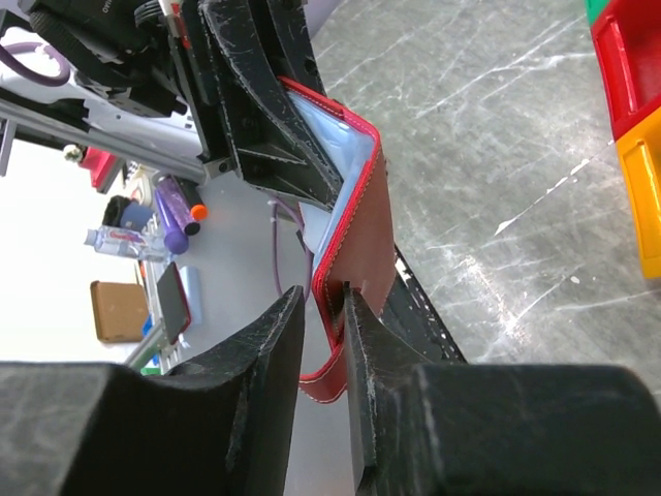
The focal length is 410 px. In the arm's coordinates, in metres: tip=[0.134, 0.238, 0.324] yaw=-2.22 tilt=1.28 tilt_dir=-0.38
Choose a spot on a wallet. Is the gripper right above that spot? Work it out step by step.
Wallet: at (356, 255)
Going straight down, the gripper lands at: (323, 296)
Offset right in the picture ≈ 0.003 m
Offset up in the picture ≈ 0.019 m
Picture right, in the arm's axes = (cos(yaw), sin(yaw)) = (cos(-2.22), sin(-2.22)) = (-0.605, -0.797)
Picture up, in the arm's axes = (-sin(yaw), cos(yaw)) = (0.797, -0.605)
Move = offset right × picture right + offset up × picture up = 0.003 × (-0.605, -0.797) + 0.019 × (0.797, -0.605) = (0.013, -0.014) m
Goal = tip + move = (0.134, 0.238) + (0.013, -0.014) = (0.147, 0.224) m
Distance to move = √(0.013² + (-0.014)²) = 0.019 m
Lined up (within 0.02 m)? 0.019 < 0.02, so yes
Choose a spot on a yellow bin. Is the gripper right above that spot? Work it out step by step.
Yellow bin: at (638, 147)
Going straight down, the gripper lands at: (323, 296)
Offset right in the picture ≈ 0.093 m
Offset up in the picture ≈ 0.146 m
Picture right, in the arm's axes = (cos(yaw), sin(yaw)) = (cos(-2.22), sin(-2.22)) = (-0.605, -0.797)
Picture up, in the arm's axes = (-sin(yaw), cos(yaw)) = (0.797, -0.605)
Move = offset right × picture right + offset up × picture up = 0.093 × (-0.605, -0.797) + 0.146 × (0.797, -0.605) = (0.060, -0.162) m
Goal = tip + move = (0.134, 0.238) + (0.060, -0.162) = (0.194, 0.076) m
Distance to move = √(0.060² + (-0.162)²) = 0.173 m
Lined up (within 0.02 m)? 0.173 ≥ 0.02, so no
